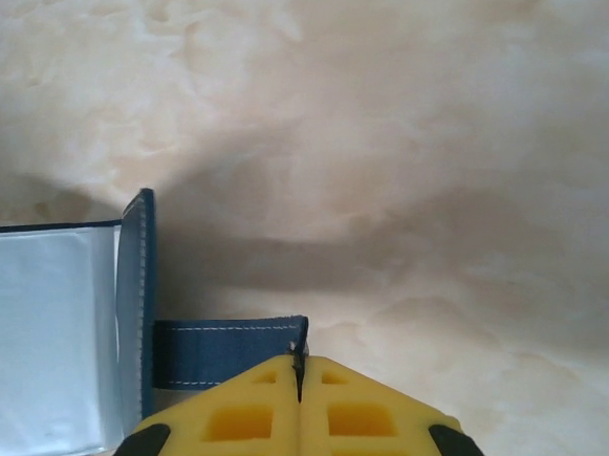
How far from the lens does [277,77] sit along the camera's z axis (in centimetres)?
16.7

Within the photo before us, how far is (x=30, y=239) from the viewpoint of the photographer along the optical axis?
0.171 m

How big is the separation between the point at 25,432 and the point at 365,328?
0.144 meters

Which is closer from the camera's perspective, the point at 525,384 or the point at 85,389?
the point at 525,384

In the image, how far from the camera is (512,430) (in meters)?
0.134

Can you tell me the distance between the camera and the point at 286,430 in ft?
0.204

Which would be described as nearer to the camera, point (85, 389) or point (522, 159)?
point (522, 159)

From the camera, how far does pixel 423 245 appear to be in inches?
5.71

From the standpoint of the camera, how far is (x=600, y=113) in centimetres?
12.8

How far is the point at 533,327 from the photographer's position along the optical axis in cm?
13.2

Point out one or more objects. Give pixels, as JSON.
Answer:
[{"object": "clear inner pocket", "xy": [42, 334]}]

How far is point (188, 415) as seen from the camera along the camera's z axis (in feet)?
0.217

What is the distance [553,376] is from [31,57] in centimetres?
28.2

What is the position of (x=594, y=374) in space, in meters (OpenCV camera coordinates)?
(0.089, 0.045, 0.126)

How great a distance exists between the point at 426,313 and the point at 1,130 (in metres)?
0.243

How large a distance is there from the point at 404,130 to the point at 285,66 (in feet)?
0.183

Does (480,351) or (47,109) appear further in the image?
(47,109)

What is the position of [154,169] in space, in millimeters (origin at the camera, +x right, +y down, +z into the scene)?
(-69, -27, 187)
